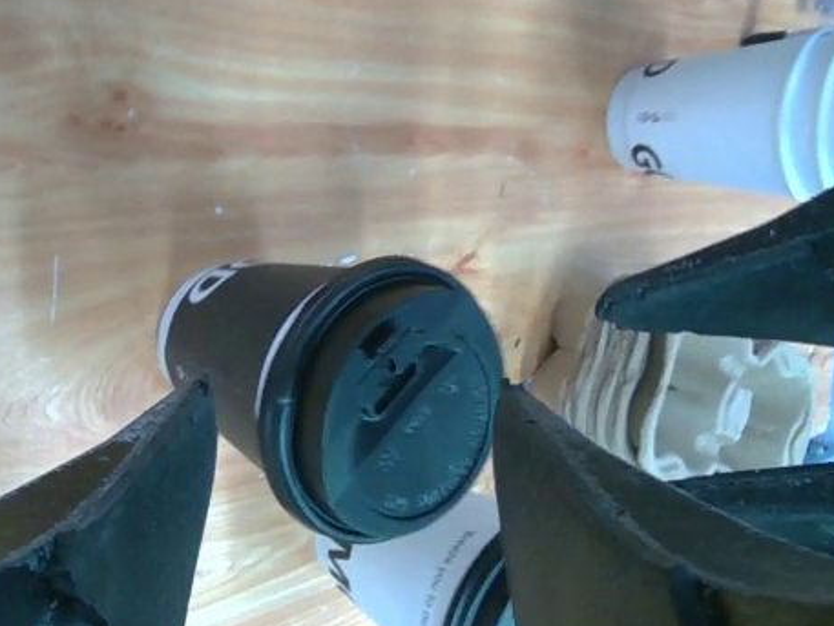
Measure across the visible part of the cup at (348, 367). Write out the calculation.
True size: about 7.9 cm
Endpoints: (249, 457), (449, 276)
Apparent size = sqrt((449 - 249)^2 + (457 - 276)^2) = 270 px
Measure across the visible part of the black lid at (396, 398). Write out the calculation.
True size: about 8.4 cm
Endpoints: (376, 538), (417, 264)
Apparent size = sqrt((417 - 376)^2 + (538 - 264)^2) = 277 px
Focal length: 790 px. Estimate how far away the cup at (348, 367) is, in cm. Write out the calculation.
Distance from the camera = focal length * true size / apparent size = 790 * 7.9 / 270 = 23.1 cm
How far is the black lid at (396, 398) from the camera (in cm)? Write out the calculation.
Distance from the camera = focal length * true size / apparent size = 790 * 8.4 / 277 = 24.0 cm
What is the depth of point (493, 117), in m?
0.406
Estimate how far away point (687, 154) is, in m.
0.429
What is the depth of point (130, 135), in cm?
29.0
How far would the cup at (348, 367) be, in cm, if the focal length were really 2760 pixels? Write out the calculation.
Distance from the camera = focal length * true size / apparent size = 2760 * 7.9 / 270 = 80.8 cm
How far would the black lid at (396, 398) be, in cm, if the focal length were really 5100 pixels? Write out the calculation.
Distance from the camera = focal length * true size / apparent size = 5100 * 8.4 / 277 = 154.7 cm
